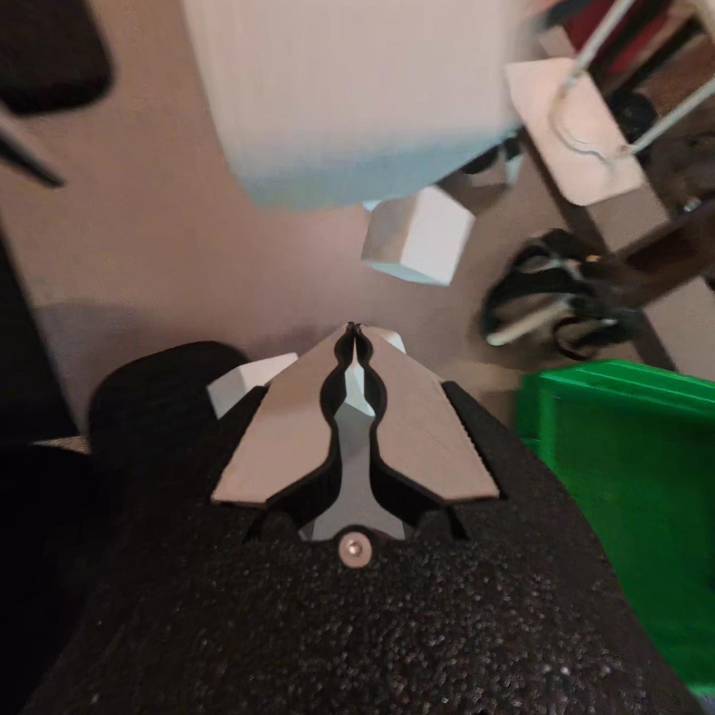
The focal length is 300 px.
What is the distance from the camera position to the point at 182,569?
0.052 metres

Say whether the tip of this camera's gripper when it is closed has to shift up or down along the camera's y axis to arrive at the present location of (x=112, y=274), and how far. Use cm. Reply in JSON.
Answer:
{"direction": "up", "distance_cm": 5.7}

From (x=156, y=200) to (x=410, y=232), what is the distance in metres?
0.240

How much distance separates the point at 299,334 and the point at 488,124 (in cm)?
23.8

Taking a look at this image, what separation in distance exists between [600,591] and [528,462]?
0.084ft

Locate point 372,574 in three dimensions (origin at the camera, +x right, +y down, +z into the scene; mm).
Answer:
(2, 36, 49)

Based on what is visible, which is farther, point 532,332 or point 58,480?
point 532,332

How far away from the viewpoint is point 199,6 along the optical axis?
47 millimetres

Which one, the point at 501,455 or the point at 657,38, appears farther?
the point at 657,38

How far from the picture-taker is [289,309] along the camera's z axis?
287 millimetres

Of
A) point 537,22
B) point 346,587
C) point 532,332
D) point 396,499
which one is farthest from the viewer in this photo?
point 532,332

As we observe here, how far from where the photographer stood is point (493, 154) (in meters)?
0.325

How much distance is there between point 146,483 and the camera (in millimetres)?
217

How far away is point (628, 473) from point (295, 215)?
46.4 centimetres

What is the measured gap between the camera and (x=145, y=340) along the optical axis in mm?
252

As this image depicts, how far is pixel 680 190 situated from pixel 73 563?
2849 millimetres

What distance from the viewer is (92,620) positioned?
0.152 ft

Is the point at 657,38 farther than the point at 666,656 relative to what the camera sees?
Yes

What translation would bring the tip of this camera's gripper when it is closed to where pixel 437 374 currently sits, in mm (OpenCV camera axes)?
(84, 31, 158)

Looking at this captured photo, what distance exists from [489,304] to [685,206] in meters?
2.427

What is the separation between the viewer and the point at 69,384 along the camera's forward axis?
0.234 m

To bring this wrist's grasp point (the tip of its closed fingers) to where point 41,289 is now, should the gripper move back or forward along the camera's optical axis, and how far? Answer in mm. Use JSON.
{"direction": "forward", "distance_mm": 88}

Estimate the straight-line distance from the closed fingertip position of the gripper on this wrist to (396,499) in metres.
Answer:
0.095

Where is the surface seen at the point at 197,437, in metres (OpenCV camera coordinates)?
(-0.123, 0.062, 0.231)

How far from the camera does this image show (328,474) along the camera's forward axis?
70 millimetres

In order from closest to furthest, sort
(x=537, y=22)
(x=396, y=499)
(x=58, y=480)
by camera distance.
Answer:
(x=396, y=499), (x=58, y=480), (x=537, y=22)

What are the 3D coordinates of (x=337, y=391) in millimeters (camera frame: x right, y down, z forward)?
(-7, 12, 101)
